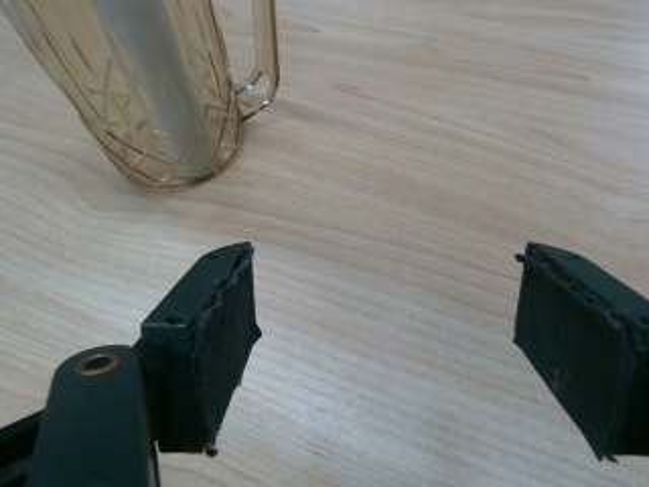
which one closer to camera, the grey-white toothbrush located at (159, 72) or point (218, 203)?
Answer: The grey-white toothbrush located at (159, 72).
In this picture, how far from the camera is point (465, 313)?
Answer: 175mm.
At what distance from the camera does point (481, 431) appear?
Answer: 150mm.
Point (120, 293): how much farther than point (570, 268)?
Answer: 112mm.
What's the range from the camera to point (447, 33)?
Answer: 290mm.
